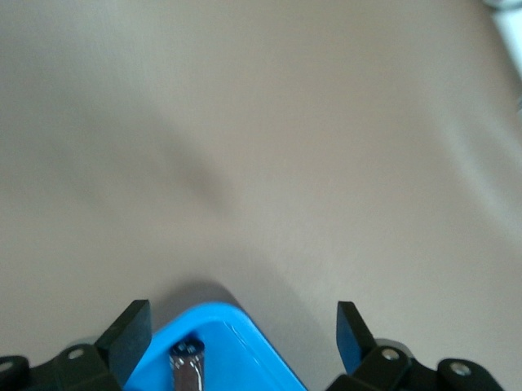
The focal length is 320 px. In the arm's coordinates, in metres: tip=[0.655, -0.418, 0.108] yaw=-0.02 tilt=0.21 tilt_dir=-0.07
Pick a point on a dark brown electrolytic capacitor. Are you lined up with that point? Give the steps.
Dark brown electrolytic capacitor: pixel (188, 353)
Where the gripper would land: (225, 260)
Gap right in the image ≈ -0.034 m
Gap up in the image ≈ -0.070 m
Image right, in the arm's axes = (cos(yaw), sin(yaw)) = (cos(-0.02), sin(-0.02)) = (1.000, -0.020)
Image up, in the arm's axes = (-sin(yaw), cos(yaw)) = (0.020, 1.000)
Move = gap right · image right + gap up · image up = -0.034 · (1.000, -0.020) + (-0.070) · (0.020, 1.000) = (-0.035, -0.069) m
Target = tip + move = (0.655, -0.418) + (-0.035, -0.069) = (0.620, -0.487) m
Length of the move = √((-0.035)² + (-0.069)²) = 0.077 m
Lined up (within 0.02 m)? 0.077 ≥ 0.02, so no
